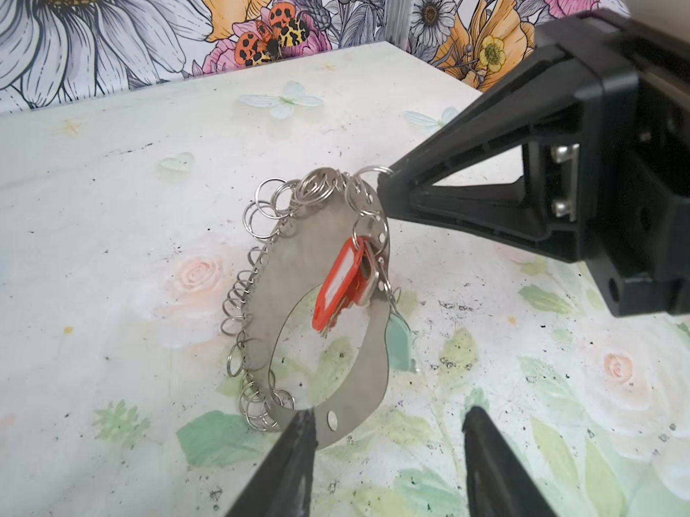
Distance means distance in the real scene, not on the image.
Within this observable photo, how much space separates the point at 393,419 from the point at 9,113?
1.853 ft

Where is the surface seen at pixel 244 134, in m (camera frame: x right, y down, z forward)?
(-0.124, -0.148, 0.454)

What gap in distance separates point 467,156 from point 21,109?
586 millimetres

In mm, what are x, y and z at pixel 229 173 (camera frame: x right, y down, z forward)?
(-125, -89, 403)

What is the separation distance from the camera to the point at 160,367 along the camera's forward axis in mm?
266

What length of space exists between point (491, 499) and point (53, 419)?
0.887 ft

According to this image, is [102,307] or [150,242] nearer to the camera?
[102,307]

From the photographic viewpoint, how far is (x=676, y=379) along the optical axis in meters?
0.273

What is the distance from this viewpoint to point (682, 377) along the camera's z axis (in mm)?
274

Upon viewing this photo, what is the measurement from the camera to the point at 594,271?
114mm

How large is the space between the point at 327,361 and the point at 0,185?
0.348 metres

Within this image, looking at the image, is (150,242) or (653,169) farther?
(150,242)

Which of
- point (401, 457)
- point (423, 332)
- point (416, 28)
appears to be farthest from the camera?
point (416, 28)

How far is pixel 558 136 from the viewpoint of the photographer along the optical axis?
0.308ft

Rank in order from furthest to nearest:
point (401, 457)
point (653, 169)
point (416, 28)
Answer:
point (416, 28) → point (401, 457) → point (653, 169)

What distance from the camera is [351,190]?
163mm

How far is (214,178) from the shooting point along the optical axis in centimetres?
39.6

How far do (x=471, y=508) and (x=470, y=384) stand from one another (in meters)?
0.183

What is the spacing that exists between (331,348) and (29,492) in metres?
0.177

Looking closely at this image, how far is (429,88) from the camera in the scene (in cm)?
59.6

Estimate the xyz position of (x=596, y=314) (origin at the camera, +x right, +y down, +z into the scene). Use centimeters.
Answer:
(24.3, 5.1, 31.0)

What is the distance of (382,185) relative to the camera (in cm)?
13.7

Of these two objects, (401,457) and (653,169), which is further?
(401,457)
